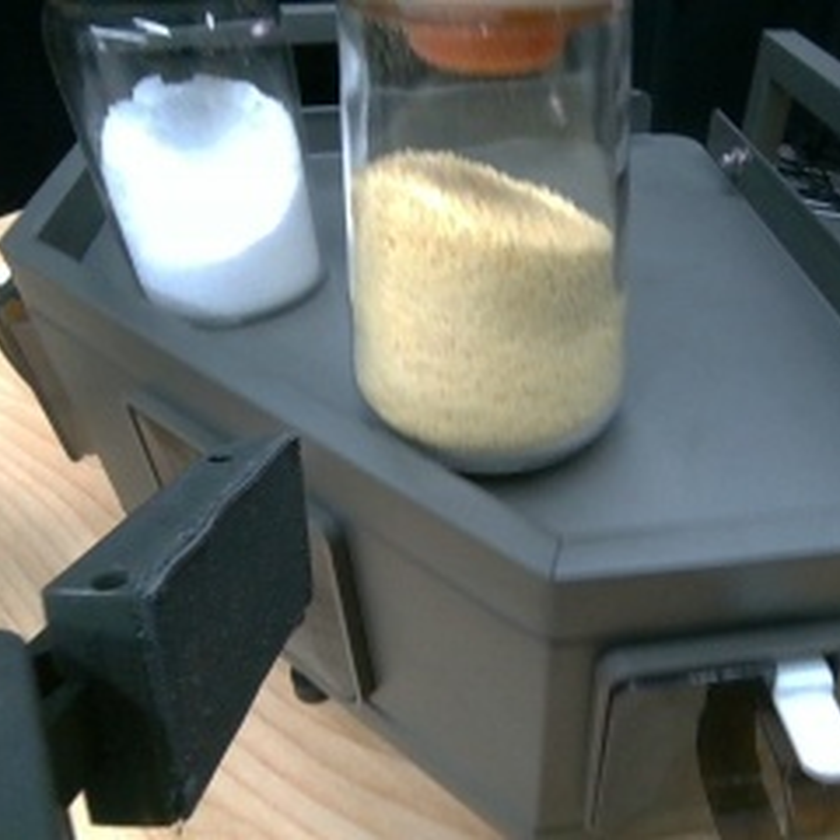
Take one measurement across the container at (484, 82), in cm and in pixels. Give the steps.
Actual span ≈ 5.6 cm
Edge pixels: (351, 236), (621, 236)
Apparent span = 621 - 351 = 270 px
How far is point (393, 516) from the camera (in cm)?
15.1
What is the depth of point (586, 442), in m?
0.178
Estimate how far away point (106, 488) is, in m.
0.335
